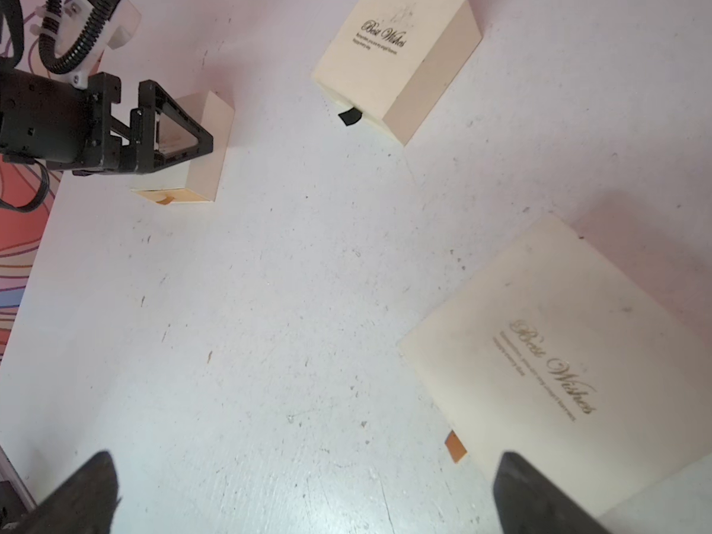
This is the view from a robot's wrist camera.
1. How far is the spot at pixel (411, 293) from where the picture was taken in inches?
Roughly 9.9 inches
2. How far from the spot at pixel (44, 303) is the spot at pixel (379, 329) in inches?
Roughly 20.1 inches
3. From the camera, how far is the spot at pixel (379, 329) in inches?
Roughly 10.1 inches
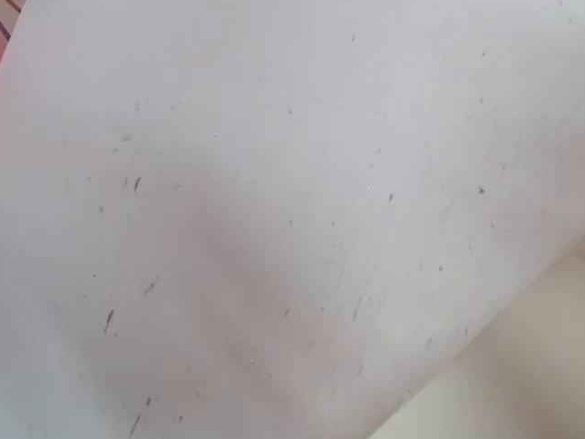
4. How far is the spot at pixel (23, 126) from where the picture was taken in inches?
Roughly 19.5 inches
5. How far from the spot at pixel (488, 248) is the spot at pixel (236, 398) in inches?
Roughly 4.7 inches
6. From the camera, how far is the spot at pixel (236, 398) in inches?
Roughly 9.8 inches
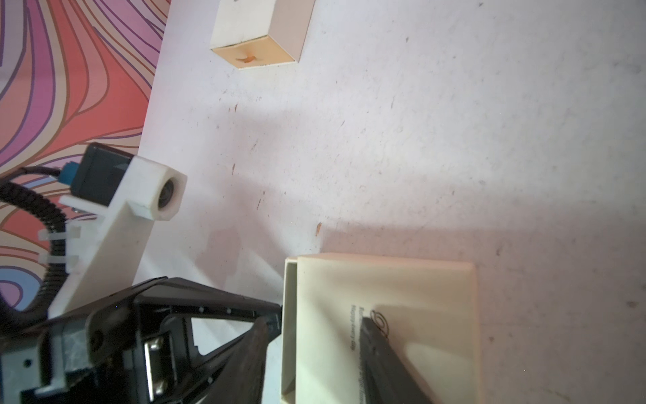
7. How far is the spot at pixel (432, 118) from where the picture was taken in inches?
Roughly 4.9 inches
8. How far from the spot at pixel (265, 138) is the spot at pixel (495, 107) in inches?
Roughly 6.5 inches
9. From the camera, how far is the spot at pixel (147, 171) in inches?
Roughly 5.3 inches
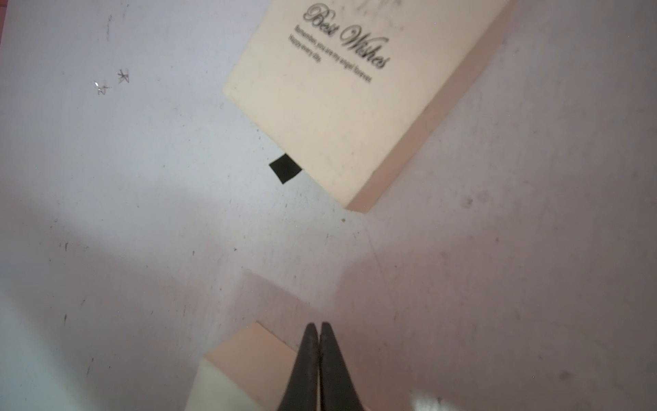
10. How far is the spot at pixel (202, 124) from where the picture was taken in inches?
Roughly 6.3 inches
11. How far from the spot at pixel (530, 63) is the spot at pixel (197, 52) in inches?
Roughly 7.7 inches
12. From the camera, how far is the spot at pixel (530, 63) in inches?
Roughly 3.6 inches
